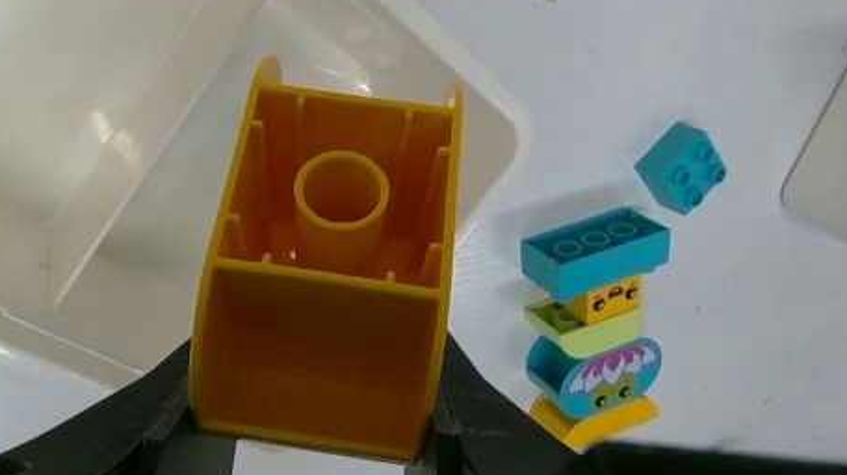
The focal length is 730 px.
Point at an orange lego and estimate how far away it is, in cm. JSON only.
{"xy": [325, 284], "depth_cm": 10.1}
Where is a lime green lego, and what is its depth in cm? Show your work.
Position in the image: (578, 338)
Edge pixels: (533, 325), (637, 336)
Size in pixels = sqrt((637 - 533)^2 + (336 - 325)^2) = 105 px
True size: about 5.3 cm
Distance from the camera = focal length * true size / size in pixels = 730 * 5.3 / 105 = 36.8 cm
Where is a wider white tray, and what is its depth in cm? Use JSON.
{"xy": [25, 15], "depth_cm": 24.8}
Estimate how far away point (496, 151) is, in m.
0.231
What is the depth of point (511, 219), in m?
0.354
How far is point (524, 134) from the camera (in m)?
0.229
